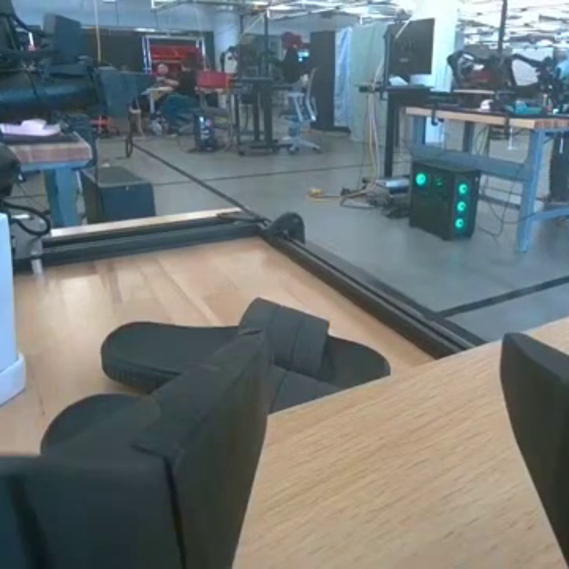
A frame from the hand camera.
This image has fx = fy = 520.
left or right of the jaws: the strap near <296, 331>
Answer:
The strap near <296, 331>? left.
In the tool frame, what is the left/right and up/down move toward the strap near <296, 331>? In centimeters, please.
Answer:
You'd move 4.3 centimetres to the left and 12.4 centimetres down.
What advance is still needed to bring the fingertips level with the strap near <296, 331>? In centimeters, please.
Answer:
Estimated 27.5 centimetres.
